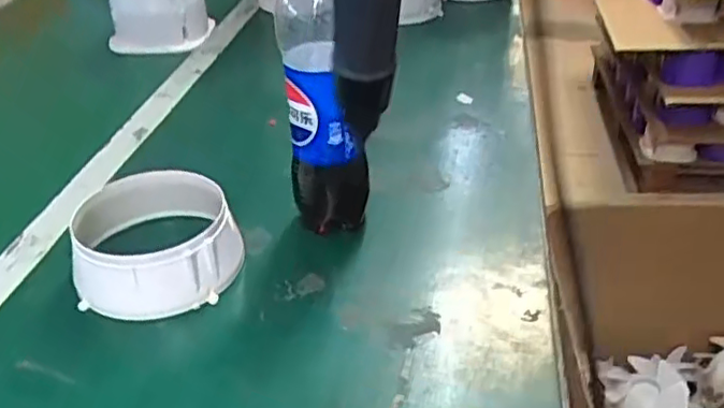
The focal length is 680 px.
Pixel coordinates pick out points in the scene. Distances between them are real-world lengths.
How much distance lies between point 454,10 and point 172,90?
480 millimetres

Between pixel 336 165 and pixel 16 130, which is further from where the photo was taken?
pixel 16 130

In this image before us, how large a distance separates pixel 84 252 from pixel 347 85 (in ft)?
0.804

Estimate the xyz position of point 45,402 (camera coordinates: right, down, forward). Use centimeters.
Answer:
(-19.6, 12.3, 42.3)

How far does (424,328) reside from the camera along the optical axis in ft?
1.544

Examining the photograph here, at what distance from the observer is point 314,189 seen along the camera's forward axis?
533 millimetres

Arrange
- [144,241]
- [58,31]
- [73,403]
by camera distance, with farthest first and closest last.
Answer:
[58,31], [144,241], [73,403]

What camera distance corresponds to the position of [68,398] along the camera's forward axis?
42.6cm

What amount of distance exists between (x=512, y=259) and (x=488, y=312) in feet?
0.194

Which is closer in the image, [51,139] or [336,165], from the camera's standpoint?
[336,165]

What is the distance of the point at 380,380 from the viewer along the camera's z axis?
433 millimetres

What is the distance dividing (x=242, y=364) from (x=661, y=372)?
76.9 centimetres

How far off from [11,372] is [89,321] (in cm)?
5.9

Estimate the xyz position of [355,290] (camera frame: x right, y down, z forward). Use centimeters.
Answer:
(-0.5, 6.5, 51.1)

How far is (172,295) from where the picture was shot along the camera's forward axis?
0.480 m

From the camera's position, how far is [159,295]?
47.6cm

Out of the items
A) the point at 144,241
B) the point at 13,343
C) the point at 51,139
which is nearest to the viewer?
the point at 13,343

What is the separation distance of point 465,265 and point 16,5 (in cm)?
113.2

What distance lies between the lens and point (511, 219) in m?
0.652

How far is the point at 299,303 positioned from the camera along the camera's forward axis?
0.496m

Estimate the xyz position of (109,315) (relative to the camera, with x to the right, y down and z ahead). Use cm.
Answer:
(-18.0, 7.9, 48.5)

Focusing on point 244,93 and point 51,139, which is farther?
point 51,139

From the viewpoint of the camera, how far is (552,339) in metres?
0.458
